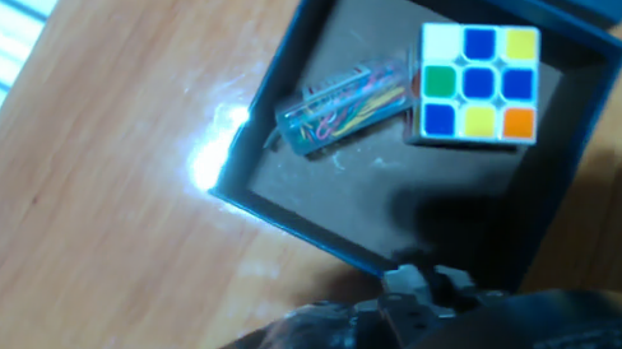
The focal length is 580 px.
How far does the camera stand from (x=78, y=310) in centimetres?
33.7

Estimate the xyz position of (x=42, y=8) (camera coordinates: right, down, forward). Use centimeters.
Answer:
(-15.6, -9.7, 33.8)

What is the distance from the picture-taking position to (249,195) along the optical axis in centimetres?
31.1

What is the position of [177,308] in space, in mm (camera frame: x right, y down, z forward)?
(-76, 77, 336)

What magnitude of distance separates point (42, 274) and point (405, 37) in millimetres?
249

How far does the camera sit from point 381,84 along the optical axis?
0.927ft

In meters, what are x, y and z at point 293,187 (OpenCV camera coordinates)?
(-0.010, 0.008, 0.333)

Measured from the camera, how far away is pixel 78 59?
1.102ft

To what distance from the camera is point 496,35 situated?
273 millimetres

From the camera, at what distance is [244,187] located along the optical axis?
32.4 centimetres

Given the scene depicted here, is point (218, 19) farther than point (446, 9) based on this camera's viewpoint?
Yes

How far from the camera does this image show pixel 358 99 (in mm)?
282

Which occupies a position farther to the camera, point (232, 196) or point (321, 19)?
point (321, 19)

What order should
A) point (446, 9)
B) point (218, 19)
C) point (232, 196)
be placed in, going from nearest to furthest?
1. point (232, 196)
2. point (446, 9)
3. point (218, 19)

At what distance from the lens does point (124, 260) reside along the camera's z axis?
0.336m

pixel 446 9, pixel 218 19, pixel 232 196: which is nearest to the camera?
pixel 232 196

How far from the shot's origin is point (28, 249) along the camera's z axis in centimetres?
33.7

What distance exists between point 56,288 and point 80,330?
0.028 metres

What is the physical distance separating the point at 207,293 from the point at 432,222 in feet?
0.446

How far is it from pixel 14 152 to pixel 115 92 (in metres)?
0.067

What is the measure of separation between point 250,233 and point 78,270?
3.95 inches

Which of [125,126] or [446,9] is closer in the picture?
[446,9]

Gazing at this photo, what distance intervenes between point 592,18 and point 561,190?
108mm
